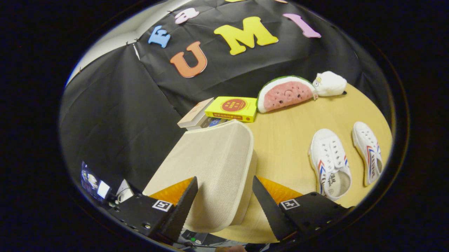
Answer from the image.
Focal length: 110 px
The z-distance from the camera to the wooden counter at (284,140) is 339 millimetres.
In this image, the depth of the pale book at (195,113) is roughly 619 millimetres.
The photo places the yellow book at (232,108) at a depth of 564 millimetres.
